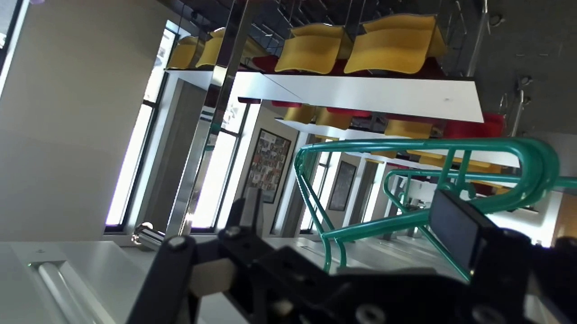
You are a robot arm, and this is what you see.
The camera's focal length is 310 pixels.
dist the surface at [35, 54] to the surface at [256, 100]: 2.15 m.
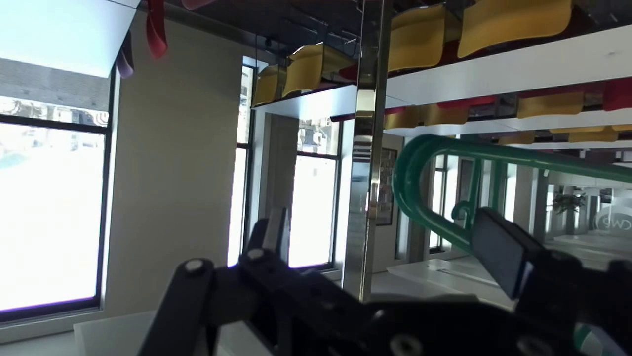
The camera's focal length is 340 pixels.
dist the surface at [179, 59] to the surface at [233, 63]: 0.58 m.
